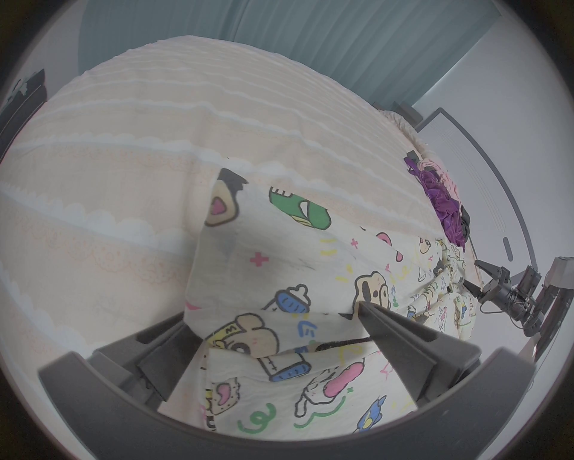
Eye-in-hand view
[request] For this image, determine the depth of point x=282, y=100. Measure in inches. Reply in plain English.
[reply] The distance from the camera to point x=282, y=100 is 8.6 inches.
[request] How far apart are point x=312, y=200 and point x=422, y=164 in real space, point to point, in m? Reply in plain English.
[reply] The segment joining point x=312, y=200 and point x=422, y=164 has a length of 0.685 meters.
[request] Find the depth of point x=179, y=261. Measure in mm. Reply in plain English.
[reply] Point x=179, y=261 is at a depth of 75 millimeters.
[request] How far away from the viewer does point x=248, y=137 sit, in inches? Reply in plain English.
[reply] Point x=248, y=137 has a depth from the camera of 5.5 inches.
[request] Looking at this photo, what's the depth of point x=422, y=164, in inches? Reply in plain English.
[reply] The depth of point x=422, y=164 is 19.0 inches.
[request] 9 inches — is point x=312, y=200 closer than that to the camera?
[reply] yes
